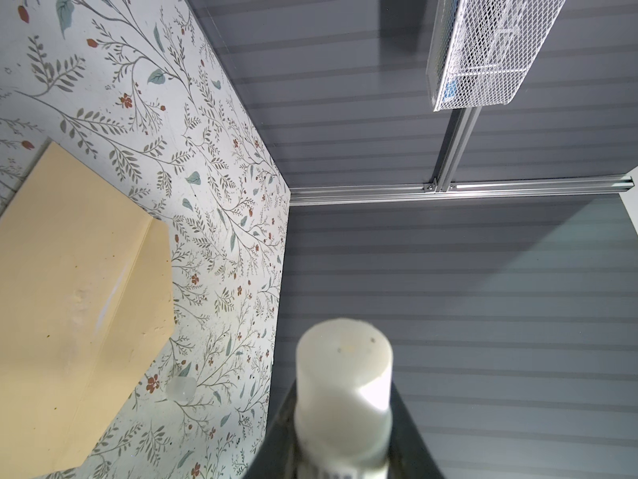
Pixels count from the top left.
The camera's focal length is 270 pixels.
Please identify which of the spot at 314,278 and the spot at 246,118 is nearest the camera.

the spot at 246,118

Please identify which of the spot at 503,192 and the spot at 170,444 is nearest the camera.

the spot at 170,444

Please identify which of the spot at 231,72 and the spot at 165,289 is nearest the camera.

the spot at 165,289

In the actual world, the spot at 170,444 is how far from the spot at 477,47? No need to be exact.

593mm

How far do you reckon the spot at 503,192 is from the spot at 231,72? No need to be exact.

722mm

